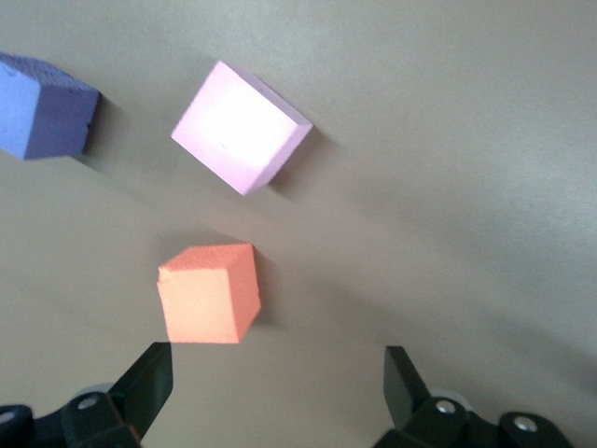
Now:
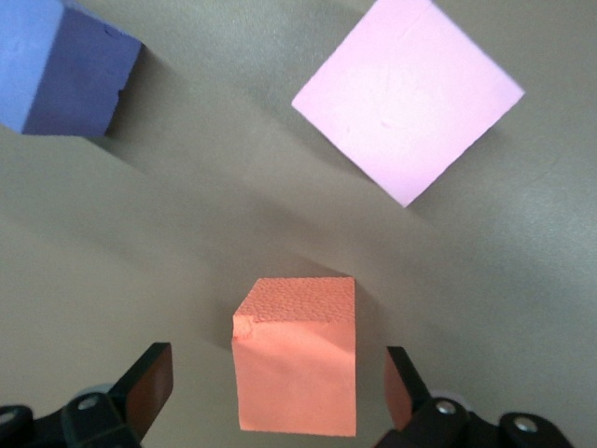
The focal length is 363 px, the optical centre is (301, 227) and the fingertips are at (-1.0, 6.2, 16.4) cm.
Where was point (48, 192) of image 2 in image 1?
[49, 194]
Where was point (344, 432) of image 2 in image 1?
[231, 340]
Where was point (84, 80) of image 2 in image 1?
[61, 123]
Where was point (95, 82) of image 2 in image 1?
[69, 123]
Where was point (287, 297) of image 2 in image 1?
[199, 256]
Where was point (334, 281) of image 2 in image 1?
[236, 246]
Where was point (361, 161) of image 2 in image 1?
[214, 169]
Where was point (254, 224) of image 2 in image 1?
[183, 210]
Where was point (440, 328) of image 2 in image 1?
[312, 275]
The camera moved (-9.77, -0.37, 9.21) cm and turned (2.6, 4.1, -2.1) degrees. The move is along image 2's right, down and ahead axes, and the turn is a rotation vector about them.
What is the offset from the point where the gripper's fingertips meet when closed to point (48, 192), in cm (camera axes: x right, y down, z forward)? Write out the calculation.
In image 1: (49, 194)
Lens distortion: small
Without the rotation = (49, 194) rotated by (-2.6, -4.1, 2.1) degrees = (11, 199)
Shift in x = 11 - 48 = -37 px
Pixels from centre = 11 - 301 = -290 px
Depth = (focal length × move right - pixels from centre × move ahead) / shift = (363 × (-9.77) - (-290) × 9.21) / (-37) = (-3546.51 - (-2670.9)) / (-37) = -875.61 / (-37) = 23.7 cm
Right of the camera ≈ -16.7 cm
Down from the camera ≈ -2.3 cm
From the fingertips = (right, down, depth) - fingertips = (-16.7, -2.3, 23.7) - (-1.0, 6.2, 16.4) = (-15.7, -8.5, 7.3) cm
Between the fingers? no
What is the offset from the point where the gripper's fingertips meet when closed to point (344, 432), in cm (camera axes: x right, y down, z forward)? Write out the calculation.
In image 1: (231, 340)
Lens distortion: small
Without the rotation = (231, 340) rotated by (-2.6, -4.1, 2.1) degrees = (198, 357)
Shift in x = 198 - 344 = -146 px
Pixels from centre = 198 - 301 = -103 px
Depth = (focal length × move right - pixels from centre × move ahead) / shift = (363 × (-9.77) - (-103) × 9.21) / (-146) = (-3546.51 - (-948.63)) / (-146) = -2597.88 / (-146) = 17.8 cm
Right of the camera = (x - centre x) × depth / focal length = (344 - 301) × 17.8 / 363 = 2.1 cm
Down from the camera = (y - centre y) × depth / focal length = (432 - 227) × 17.8 / 363 = 10.1 cm
From the fingertips = (right, down, depth) - fingertips = (2.1, 10.1, 17.8) - (-1.0, 6.2, 16.4) = (3.1, 3.9, 1.4) cm
Between the fingers? no
